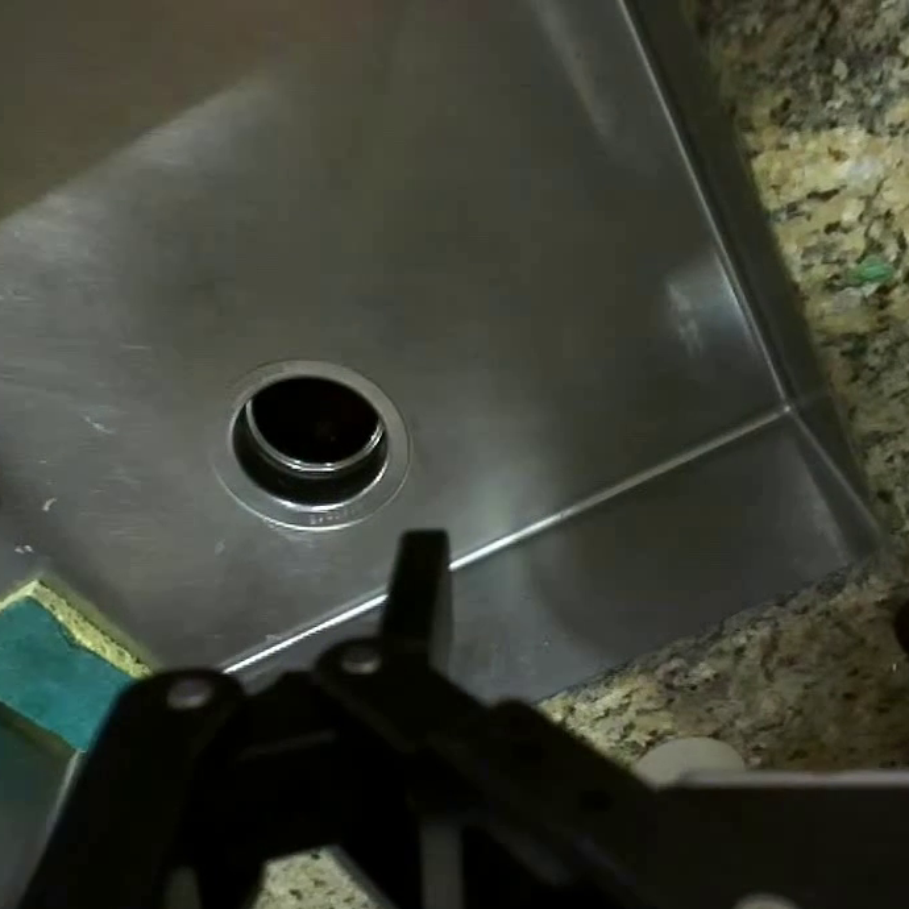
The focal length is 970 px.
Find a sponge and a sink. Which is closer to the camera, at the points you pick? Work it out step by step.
Sponge: at (37, 672), depth ≈ 60.6 cm
Sink: at (505, 265), depth ≈ 54.2 cm
Compare the depths: 54.2 < 60.6
Answer: sink
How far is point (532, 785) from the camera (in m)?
0.087
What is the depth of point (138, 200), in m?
0.500
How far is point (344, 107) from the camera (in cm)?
48.9
